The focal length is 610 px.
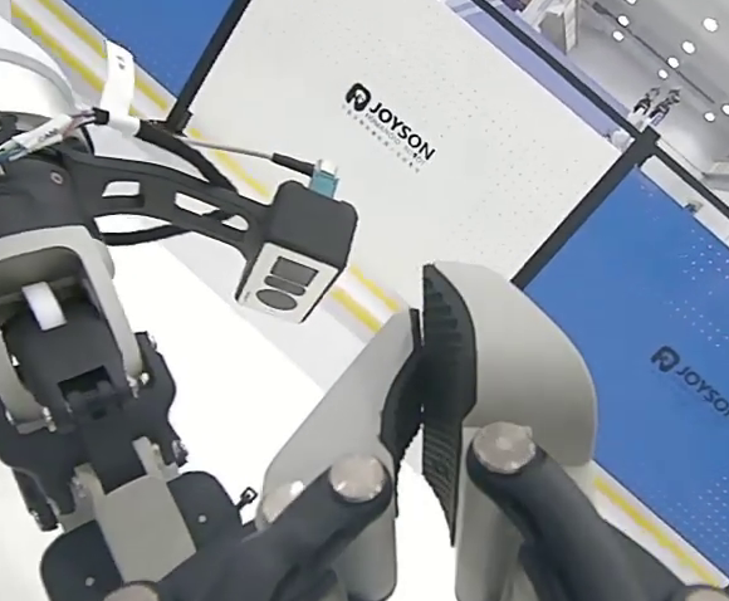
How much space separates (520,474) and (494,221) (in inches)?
59.56

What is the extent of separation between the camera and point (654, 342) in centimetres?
152.7

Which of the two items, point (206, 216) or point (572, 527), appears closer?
point (572, 527)

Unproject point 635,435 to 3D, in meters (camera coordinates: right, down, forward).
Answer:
(0.715, 0.370, 1.602)

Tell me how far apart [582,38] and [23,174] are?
228.58 inches

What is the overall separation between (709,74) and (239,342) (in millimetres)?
5783

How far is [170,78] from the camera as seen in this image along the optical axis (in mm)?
1677

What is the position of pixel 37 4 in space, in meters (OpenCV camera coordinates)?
(-0.889, -0.798, 1.728)

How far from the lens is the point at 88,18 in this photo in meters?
1.696

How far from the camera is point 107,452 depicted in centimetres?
21.5

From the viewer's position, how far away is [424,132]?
1.542 m

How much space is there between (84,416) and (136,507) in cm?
3.6

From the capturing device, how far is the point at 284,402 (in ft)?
1.969

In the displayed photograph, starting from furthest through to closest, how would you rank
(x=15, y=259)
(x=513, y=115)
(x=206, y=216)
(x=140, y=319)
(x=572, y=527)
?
(x=513, y=115), (x=140, y=319), (x=206, y=216), (x=15, y=259), (x=572, y=527)

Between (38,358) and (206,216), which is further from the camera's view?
(206,216)

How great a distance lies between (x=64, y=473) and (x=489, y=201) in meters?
1.417

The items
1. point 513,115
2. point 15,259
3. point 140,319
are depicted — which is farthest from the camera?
point 513,115

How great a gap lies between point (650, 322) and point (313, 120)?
1.013 meters

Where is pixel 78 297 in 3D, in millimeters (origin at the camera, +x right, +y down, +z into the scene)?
(-94, -1, 217)

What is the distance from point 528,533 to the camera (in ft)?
0.252

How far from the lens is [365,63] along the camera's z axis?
153.6 cm

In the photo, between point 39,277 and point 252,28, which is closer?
point 39,277

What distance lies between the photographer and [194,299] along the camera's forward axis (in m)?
0.634
